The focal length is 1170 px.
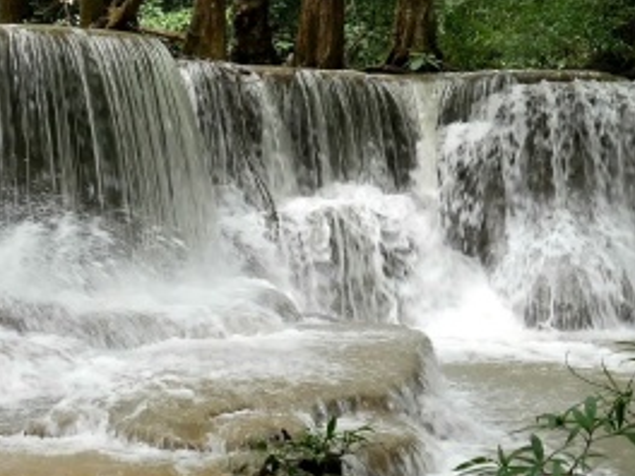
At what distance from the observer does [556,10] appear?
13.7m

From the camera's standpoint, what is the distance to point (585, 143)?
1127 centimetres

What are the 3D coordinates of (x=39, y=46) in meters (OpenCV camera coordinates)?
(-2.18, -1.50, 8.98)

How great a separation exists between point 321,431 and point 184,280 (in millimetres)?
4073

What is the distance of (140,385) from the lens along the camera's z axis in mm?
5723

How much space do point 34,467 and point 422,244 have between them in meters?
6.69

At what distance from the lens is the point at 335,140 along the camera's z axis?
36.1 feet

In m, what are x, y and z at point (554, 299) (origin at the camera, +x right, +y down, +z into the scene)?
(2.03, 0.53, 10.40)

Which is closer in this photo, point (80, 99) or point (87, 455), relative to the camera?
point (87, 455)

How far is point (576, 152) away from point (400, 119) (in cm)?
166

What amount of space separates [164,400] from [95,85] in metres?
4.44

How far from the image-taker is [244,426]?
16.3ft

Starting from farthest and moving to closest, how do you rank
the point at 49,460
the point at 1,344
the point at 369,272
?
the point at 369,272 → the point at 1,344 → the point at 49,460

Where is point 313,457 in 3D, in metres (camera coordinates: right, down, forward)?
(-0.02, 0.85, 4.50)

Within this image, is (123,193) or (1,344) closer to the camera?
(1,344)

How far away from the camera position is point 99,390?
5.67m

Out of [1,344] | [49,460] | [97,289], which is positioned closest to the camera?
[49,460]

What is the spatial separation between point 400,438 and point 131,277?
12.9ft

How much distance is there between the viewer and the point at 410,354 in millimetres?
6420

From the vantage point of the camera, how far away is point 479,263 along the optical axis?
10.8 meters

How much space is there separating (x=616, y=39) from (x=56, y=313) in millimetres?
9385

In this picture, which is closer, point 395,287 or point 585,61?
point 395,287

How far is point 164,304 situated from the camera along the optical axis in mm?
8139
